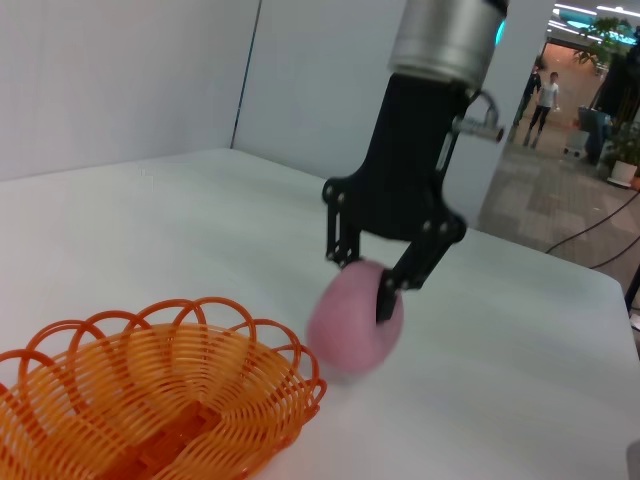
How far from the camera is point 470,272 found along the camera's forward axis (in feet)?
2.040

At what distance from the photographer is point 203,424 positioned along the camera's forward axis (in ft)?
0.963

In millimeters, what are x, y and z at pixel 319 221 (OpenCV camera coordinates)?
(7, -23, 665)

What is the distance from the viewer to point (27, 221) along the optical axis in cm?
48.7

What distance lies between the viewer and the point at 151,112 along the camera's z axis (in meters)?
0.702

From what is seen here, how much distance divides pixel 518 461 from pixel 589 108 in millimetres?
3833

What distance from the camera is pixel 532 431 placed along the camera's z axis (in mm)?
372

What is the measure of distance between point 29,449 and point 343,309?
0.167m

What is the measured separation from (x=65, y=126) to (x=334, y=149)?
376 mm

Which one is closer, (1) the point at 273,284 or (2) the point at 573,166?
(1) the point at 273,284

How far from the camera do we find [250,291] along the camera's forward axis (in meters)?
0.461

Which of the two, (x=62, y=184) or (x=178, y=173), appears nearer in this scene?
(x=62, y=184)

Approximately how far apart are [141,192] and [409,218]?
1.233ft

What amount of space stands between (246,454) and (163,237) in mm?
283

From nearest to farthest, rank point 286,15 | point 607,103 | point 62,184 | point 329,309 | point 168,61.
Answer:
1. point 329,309
2. point 62,184
3. point 168,61
4. point 286,15
5. point 607,103

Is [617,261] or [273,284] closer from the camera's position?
[273,284]

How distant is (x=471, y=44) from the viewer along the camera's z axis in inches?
11.68

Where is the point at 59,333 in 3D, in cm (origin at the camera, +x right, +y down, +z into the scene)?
(-14.6, 5.2, 35.3)

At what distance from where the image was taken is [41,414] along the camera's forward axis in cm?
26.2

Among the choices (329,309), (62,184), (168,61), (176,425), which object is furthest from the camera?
(168,61)

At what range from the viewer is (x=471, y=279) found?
23.74 inches

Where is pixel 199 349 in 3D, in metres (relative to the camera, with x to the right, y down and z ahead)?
(-0.059, 0.056, 0.319)

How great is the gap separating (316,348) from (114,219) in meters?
0.266
